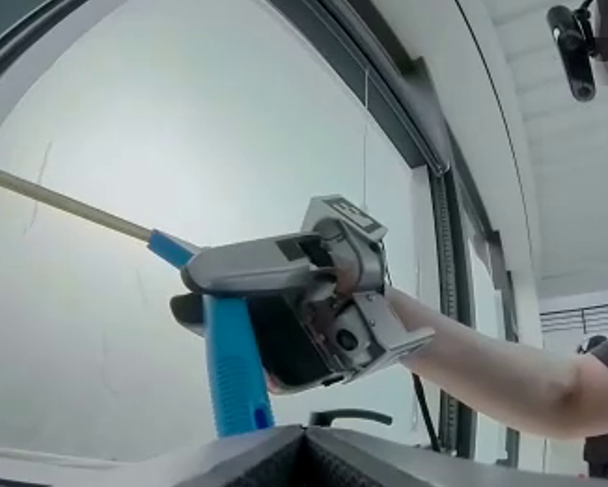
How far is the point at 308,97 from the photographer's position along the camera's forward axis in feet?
1.721

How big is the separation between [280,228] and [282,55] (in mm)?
345

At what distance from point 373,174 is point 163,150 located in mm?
482

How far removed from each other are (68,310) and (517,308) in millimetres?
3342

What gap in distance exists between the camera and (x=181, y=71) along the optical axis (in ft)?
1.060

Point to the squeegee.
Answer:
(239, 368)

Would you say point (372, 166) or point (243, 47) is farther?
point (372, 166)

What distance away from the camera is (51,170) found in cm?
19.9

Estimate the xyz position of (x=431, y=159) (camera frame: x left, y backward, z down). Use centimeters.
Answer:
(-36.0, -76.7, -24.6)

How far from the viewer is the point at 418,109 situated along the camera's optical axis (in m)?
0.686

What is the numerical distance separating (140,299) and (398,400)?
0.513 meters

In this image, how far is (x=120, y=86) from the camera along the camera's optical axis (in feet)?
0.851

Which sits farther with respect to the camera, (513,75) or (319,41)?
(513,75)

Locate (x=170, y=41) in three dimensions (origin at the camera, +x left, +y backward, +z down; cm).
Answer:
(16.7, -31.5, -26.6)

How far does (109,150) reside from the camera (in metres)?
0.245

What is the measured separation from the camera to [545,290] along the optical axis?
3.123m

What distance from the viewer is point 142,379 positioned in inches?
8.50

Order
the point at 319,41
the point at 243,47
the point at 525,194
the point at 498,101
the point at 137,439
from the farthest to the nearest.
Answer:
the point at 525,194, the point at 498,101, the point at 319,41, the point at 243,47, the point at 137,439
